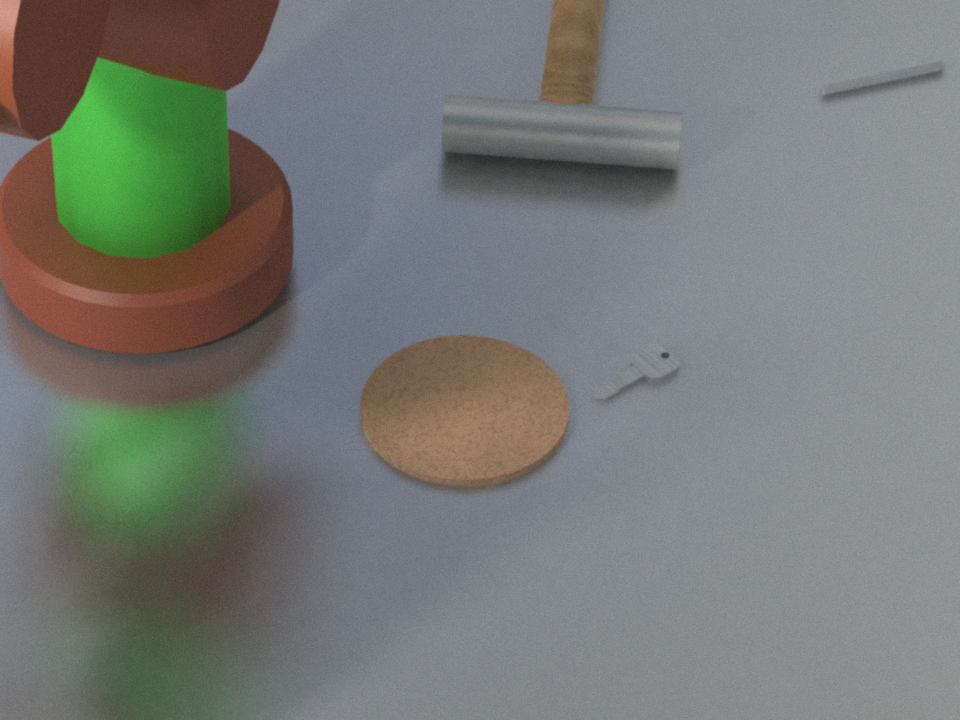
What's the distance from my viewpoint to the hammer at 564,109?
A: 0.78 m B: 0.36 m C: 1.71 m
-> C
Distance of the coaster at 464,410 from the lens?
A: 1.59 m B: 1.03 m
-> A
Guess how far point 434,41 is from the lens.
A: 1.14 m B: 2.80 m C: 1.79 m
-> C
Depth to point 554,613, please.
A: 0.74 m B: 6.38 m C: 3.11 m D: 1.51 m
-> D
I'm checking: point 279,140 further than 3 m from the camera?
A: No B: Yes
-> A
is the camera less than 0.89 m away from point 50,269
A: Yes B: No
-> B
